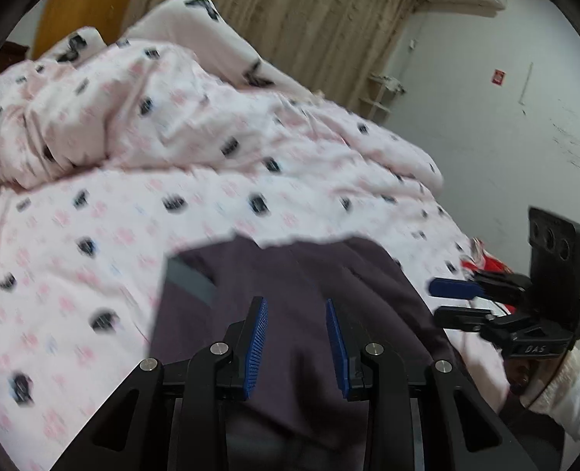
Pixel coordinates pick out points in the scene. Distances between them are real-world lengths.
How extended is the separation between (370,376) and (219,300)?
0.451 ft

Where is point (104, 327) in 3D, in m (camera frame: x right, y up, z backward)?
(-0.164, -0.079, -0.149)

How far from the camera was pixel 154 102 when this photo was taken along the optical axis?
10.76 inches

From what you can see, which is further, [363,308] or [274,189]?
[274,189]

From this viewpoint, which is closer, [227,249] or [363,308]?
[363,308]

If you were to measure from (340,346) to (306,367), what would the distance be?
84mm

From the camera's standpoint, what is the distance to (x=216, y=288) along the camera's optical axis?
0.184 metres

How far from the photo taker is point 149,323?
173 mm

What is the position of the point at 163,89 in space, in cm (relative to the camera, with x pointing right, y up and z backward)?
(-19.4, 22.7, -27.6)

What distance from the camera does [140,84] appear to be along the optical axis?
259 mm

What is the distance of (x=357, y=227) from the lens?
0.390 meters

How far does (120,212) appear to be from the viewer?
0.261 meters

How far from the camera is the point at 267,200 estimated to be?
1.166 ft

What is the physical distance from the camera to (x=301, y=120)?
19.42 inches

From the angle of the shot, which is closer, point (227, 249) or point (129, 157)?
point (227, 249)

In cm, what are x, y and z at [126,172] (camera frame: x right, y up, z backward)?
(-25.8, 10.1, -30.0)

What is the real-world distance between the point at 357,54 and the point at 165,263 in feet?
7.280

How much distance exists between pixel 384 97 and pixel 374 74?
25.8cm

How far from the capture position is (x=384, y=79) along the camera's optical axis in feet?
5.236

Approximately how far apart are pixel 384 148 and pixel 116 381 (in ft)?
2.154

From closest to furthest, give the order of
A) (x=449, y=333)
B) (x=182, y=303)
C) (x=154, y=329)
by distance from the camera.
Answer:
(x=154, y=329) < (x=182, y=303) < (x=449, y=333)

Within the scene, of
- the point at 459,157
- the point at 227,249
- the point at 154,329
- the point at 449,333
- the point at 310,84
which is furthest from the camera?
the point at 310,84

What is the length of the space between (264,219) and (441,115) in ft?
5.690
